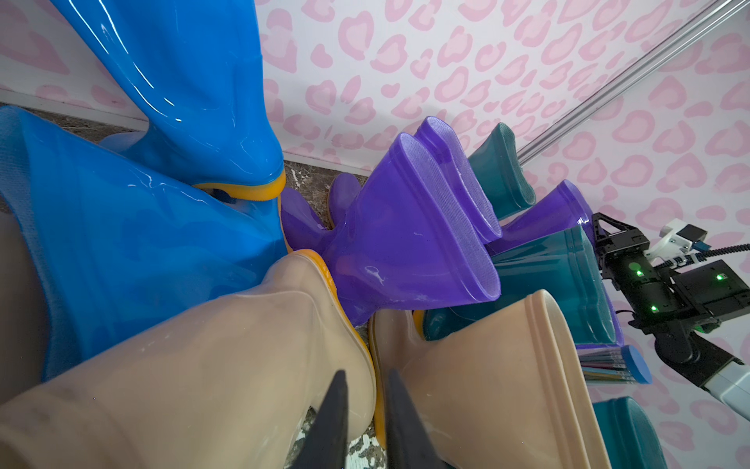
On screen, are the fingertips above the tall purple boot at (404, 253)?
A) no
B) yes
A

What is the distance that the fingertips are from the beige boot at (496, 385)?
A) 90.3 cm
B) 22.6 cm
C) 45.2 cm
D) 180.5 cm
B

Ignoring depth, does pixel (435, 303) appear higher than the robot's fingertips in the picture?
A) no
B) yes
B

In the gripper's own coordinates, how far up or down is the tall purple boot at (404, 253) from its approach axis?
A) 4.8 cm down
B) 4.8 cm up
A

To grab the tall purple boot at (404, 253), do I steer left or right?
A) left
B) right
B

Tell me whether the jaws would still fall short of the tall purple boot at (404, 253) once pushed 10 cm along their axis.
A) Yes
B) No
A

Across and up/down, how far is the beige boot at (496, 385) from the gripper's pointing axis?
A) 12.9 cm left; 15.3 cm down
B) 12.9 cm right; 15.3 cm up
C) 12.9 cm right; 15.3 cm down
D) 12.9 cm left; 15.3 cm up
C

